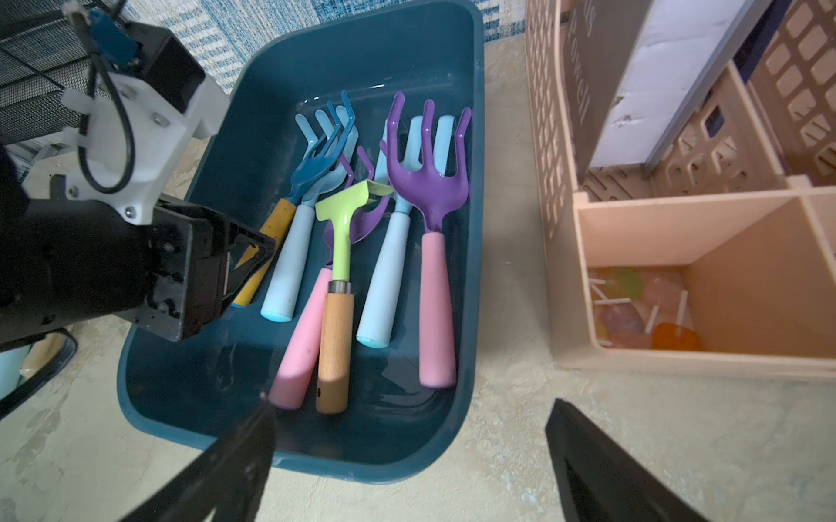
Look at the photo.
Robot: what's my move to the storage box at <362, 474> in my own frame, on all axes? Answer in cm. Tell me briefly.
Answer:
Shift 2.5 centimeters to the left, 6.1 centimeters down and 2.0 centimeters forward.
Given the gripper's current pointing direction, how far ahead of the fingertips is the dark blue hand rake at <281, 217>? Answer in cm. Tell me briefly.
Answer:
It's 20.8 centimeters.
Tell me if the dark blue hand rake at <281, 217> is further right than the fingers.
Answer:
No
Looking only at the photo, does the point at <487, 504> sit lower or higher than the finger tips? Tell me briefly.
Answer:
In the photo, the point at <487, 504> appears lower than the finger tips.
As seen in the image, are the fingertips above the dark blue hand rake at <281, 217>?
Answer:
No.
